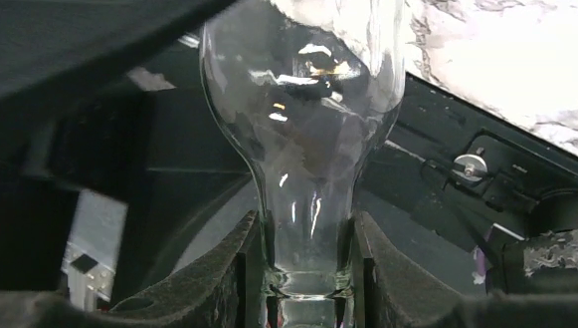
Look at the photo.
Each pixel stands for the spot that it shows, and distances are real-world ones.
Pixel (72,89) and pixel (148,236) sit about 97 mm from each other.
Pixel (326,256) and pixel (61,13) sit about 89 mm from each other.
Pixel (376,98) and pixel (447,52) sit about 234 mm from each other.
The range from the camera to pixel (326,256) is 128 mm.
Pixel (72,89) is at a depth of 86 mm.
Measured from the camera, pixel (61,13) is 88 mm away.
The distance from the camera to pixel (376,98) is 131 mm.
